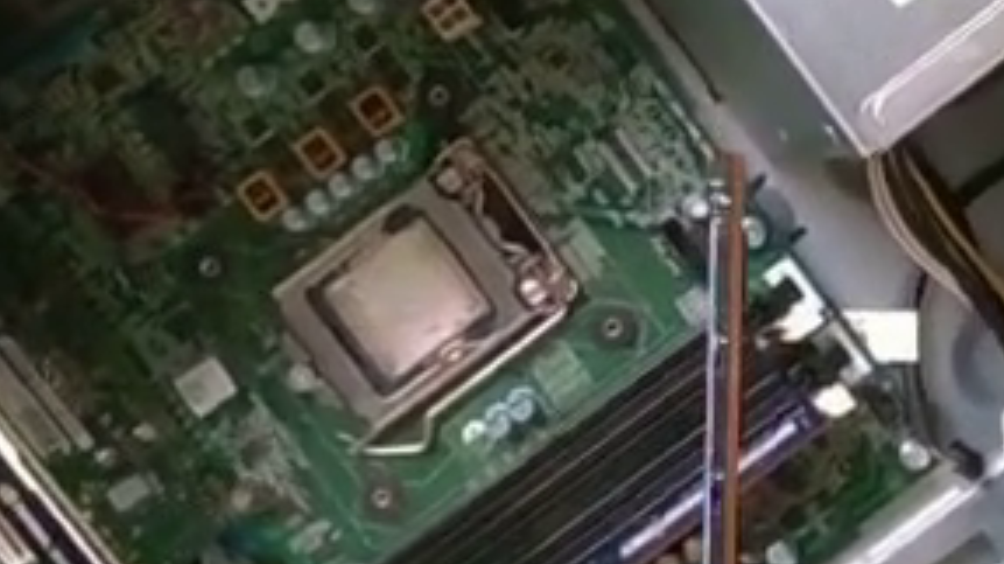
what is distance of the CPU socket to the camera 35.7 centimetres
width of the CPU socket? 6.7 centimetres
